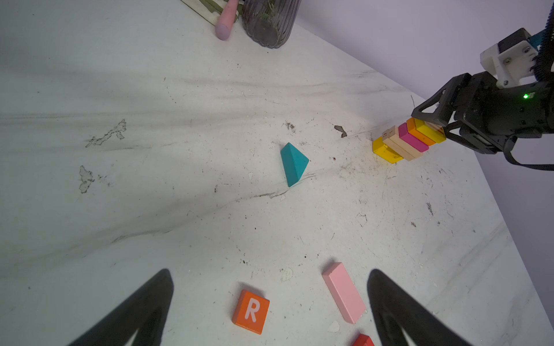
Q1. I need the distance from the fingertips to the stacked coloured wood-block tower at (403, 143). Answer in inches. Return JSON.
A1. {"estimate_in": 15.4}

